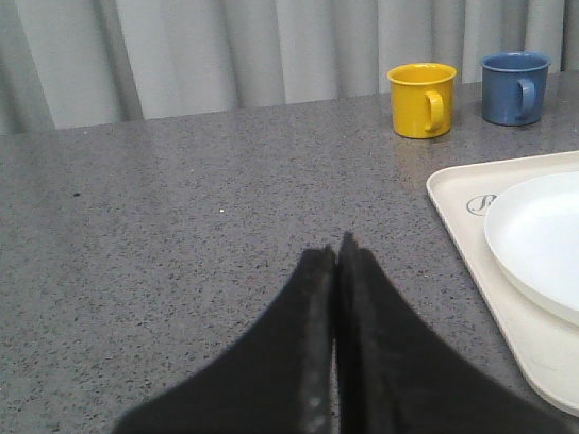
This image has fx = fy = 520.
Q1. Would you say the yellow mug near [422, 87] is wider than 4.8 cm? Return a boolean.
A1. true

